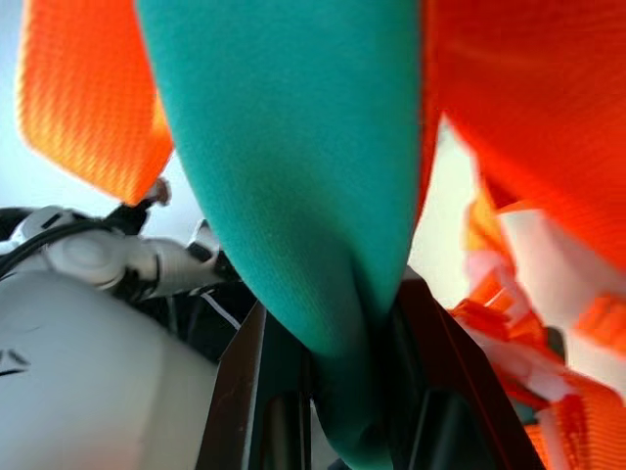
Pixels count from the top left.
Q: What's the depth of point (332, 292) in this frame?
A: 60 millimeters
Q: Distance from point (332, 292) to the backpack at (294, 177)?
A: 19 millimeters
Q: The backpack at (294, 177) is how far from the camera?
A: 56 millimeters
